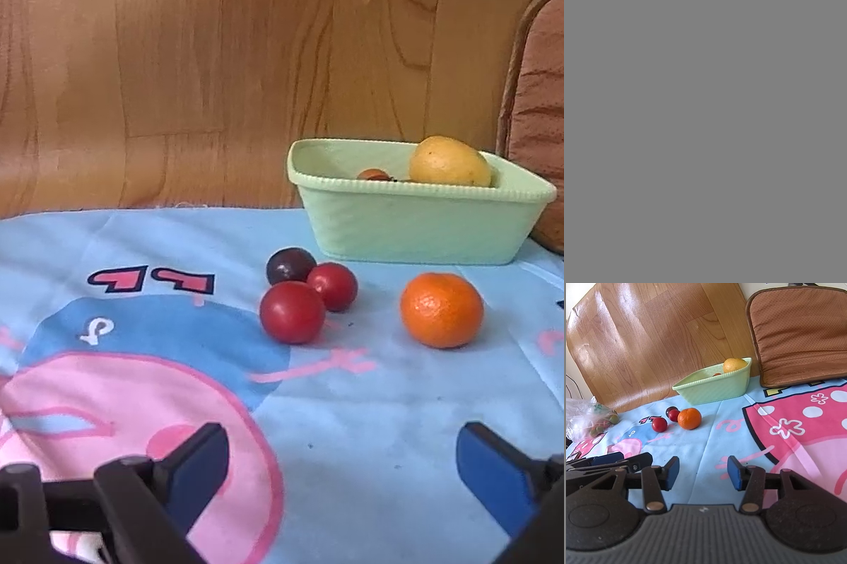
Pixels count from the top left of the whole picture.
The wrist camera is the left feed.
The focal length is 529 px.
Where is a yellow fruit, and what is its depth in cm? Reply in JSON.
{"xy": [449, 163], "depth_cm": 38.3}
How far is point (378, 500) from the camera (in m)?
0.163
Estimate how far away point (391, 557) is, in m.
0.145
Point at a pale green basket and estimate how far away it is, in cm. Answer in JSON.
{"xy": [412, 231], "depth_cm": 30.9}
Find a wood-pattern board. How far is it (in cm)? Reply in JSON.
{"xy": [161, 2], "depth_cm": 35.0}
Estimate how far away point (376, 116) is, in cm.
44.1
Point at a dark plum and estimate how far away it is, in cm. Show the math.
Position in the image: (290, 265)
Endpoints: (265, 268), (315, 261)
Size in the image = √((315 − 265)² + (268 − 261)²) = 50 px
True size ≈ 2.7 cm
Depth = focal length × true size ÷ size in the image = 529 × 2.7 ÷ 50 = 28.6 cm
